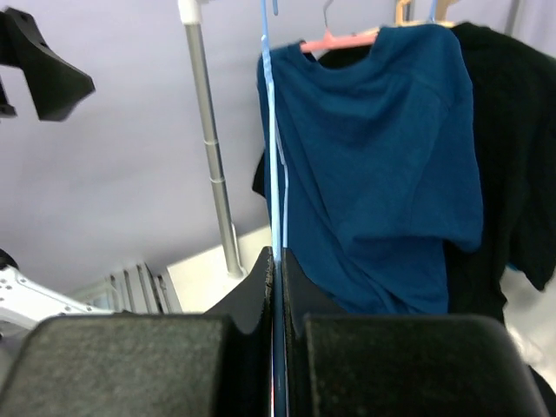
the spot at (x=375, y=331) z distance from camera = 3 centimeters
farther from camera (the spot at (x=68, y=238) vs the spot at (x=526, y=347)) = the spot at (x=68, y=238)
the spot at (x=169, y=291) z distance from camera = 73 centimeters
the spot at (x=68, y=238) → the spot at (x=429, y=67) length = 71 centimeters
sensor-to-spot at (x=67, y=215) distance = 66 centimeters
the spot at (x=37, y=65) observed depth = 30 centimeters
